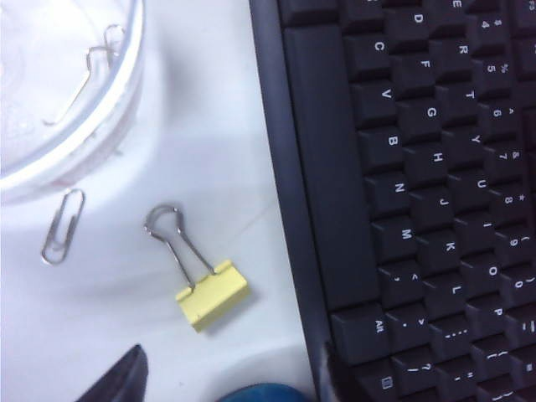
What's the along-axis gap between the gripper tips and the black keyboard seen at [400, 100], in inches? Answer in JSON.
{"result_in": 3.7}
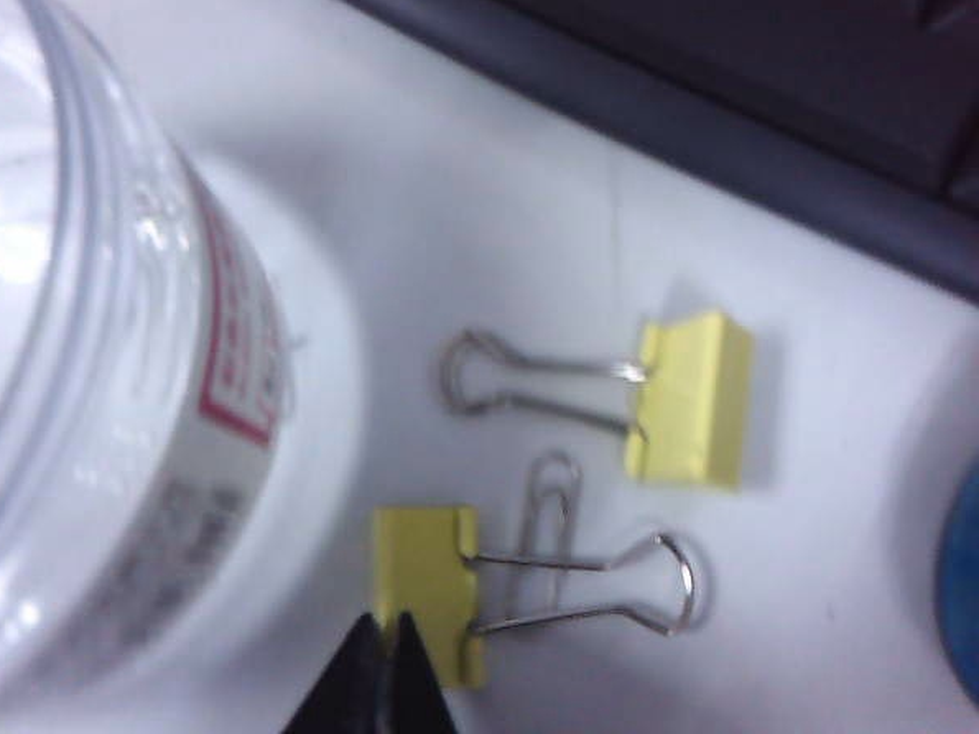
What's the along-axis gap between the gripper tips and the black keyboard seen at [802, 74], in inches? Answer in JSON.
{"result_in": 2.3}
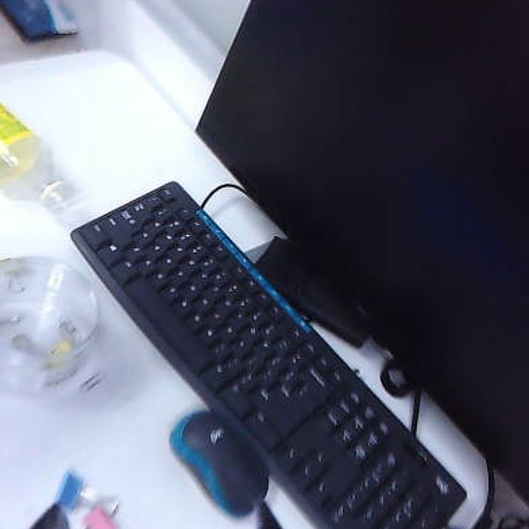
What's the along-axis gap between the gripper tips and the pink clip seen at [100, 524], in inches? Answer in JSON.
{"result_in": 9.3}
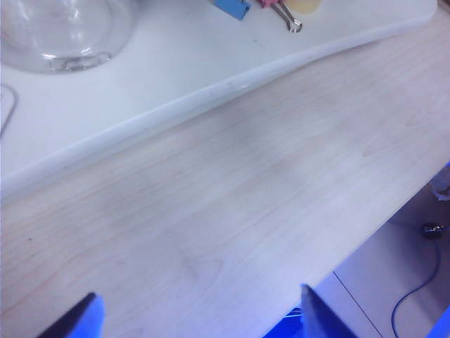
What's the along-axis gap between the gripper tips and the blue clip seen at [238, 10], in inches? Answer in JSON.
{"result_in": 8.5}
